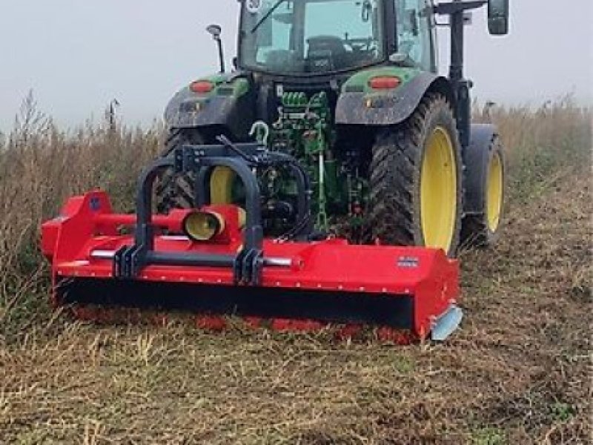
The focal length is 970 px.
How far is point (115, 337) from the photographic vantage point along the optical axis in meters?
4.24

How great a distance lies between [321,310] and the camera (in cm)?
419

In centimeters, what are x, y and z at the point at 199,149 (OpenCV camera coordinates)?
(-44, -33, 443)

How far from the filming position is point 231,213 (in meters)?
4.44

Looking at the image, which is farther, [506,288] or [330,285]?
[506,288]

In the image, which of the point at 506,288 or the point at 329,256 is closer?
the point at 329,256

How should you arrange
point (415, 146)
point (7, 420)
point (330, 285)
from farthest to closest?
point (415, 146), point (330, 285), point (7, 420)

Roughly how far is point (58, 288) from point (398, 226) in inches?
66.4

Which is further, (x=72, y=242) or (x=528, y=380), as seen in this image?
(x=72, y=242)

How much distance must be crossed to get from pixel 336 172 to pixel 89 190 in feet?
5.08

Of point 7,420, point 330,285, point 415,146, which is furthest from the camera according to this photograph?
point 415,146

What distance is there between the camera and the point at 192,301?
14.4 feet

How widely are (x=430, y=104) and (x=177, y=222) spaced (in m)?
1.59

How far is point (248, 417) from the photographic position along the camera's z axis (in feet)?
10.9

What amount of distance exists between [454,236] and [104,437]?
3.13m

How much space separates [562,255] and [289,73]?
2.27 meters

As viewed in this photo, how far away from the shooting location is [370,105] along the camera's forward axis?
4.88m

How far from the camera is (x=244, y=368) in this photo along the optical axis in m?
3.85

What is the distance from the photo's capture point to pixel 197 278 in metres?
4.27

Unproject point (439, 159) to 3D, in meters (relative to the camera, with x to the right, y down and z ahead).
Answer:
(0.84, -0.37, 5.69)

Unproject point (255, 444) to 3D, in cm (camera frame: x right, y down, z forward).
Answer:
(-13, 71, 309)

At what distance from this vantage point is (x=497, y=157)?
24.1ft

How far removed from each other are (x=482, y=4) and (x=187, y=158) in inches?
113
